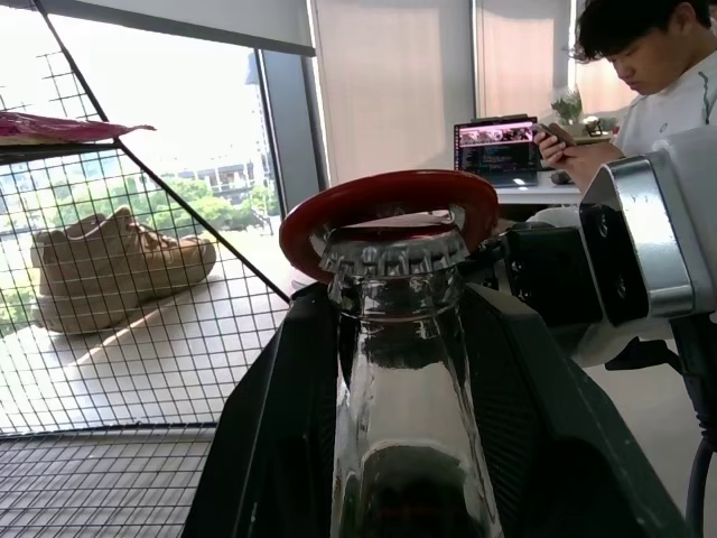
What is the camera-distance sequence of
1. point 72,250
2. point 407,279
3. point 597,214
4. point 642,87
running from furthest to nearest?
point 642,87 > point 72,250 > point 597,214 > point 407,279

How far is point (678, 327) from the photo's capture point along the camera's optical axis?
0.348 feet

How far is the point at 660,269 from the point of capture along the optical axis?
0.10 m

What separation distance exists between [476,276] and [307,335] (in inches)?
3.35

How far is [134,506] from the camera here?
24.9 cm

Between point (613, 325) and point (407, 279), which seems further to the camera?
point (613, 325)

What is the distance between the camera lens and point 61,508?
0.25m

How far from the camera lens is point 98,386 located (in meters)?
0.39

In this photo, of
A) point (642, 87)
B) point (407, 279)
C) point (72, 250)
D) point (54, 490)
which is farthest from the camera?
point (642, 87)

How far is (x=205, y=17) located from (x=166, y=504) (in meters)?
1.00

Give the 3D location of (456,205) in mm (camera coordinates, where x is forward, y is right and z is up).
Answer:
(88, 18, 13)

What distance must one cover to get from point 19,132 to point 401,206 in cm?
17.8

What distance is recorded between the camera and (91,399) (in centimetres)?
36.3

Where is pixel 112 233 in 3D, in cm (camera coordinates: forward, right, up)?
(52.8, -30.0, 4.4)

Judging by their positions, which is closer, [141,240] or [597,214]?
[597,214]

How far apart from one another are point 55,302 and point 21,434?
201mm

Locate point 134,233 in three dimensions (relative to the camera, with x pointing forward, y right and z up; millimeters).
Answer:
(558, -288, 46)

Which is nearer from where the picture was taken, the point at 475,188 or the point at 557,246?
the point at 475,188

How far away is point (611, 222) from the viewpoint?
0.362ft

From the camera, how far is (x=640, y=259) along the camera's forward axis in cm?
10.1

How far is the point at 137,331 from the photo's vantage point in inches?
19.97

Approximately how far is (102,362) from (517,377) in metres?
0.47
